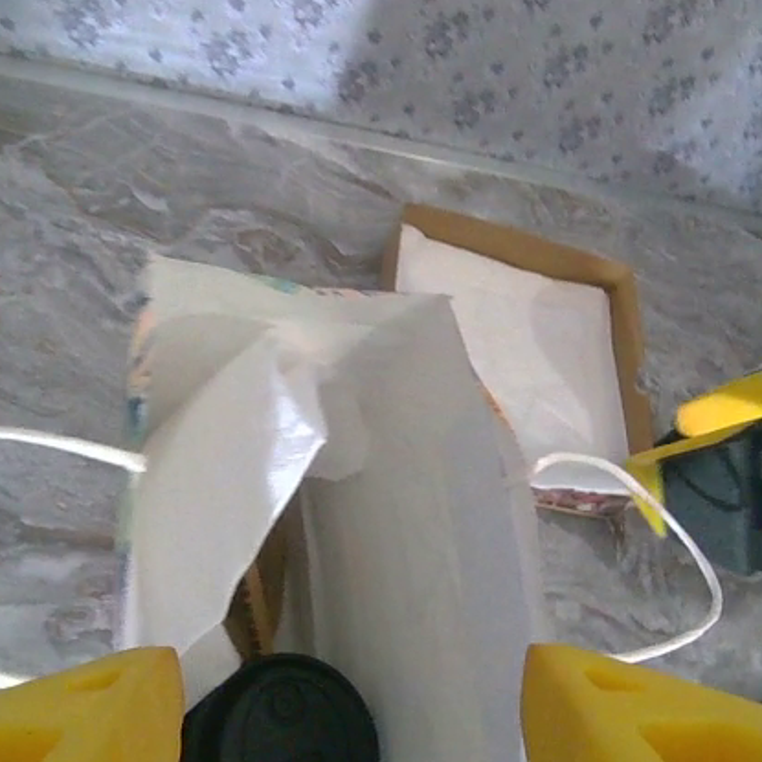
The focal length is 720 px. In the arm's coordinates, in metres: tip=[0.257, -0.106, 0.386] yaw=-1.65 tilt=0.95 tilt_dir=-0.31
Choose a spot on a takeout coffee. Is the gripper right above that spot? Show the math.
Takeout coffee: pixel (276, 755)
Spot straight below the gripper: (147, 757)
Offset right in the picture ≈ 0.043 m
Offset up in the picture ≈ -0.002 m
Picture right, in the arm's axes = (cos(yaw), sin(yaw)) = (cos(-1.65), sin(-1.65)) = (-0.079, -0.997)
Picture up, in the arm's axes = (-sin(yaw), cos(yaw)) = (0.997, -0.079)
Move = offset right * picture right + offset up * picture up = 0.043 * (-0.079, -0.997) + (-0.002) * (0.997, -0.079) = (-0.005, -0.043) m
Target = tip + move = (0.257, -0.106) + (-0.005, -0.043) = (0.252, -0.149) m
Length of the move = sqrt((-0.005)^2 + (-0.043)^2) = 0.043 m
Lined up (within 0.02 m)? 0.043 >= 0.02, so no
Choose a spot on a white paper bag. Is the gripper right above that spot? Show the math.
White paper bag: pixel (404, 527)
Spot straight below the gripper: (147, 757)
Offset right in the picture ≈ 0.088 m
Offset up in the picture ≈ 0.090 m
Picture right, in the arm's axes = (cos(yaw), sin(yaw)) = (cos(-1.65), sin(-1.65)) = (-0.079, -0.997)
Picture up, in the arm's axes = (-sin(yaw), cos(yaw)) = (0.997, -0.079)
Move = offset right * picture right + offset up * picture up = 0.088 * (-0.079, -0.997) + 0.090 * (0.997, -0.079) = (0.083, -0.095) m
Target = tip + move = (0.257, -0.106) + (0.083, -0.095) = (0.340, -0.201) m
Length of the move = sqrt(0.083^2 + (-0.095)^2) = 0.126 m
Lined up (within 0.02 m)? 0.126 >= 0.02, so no
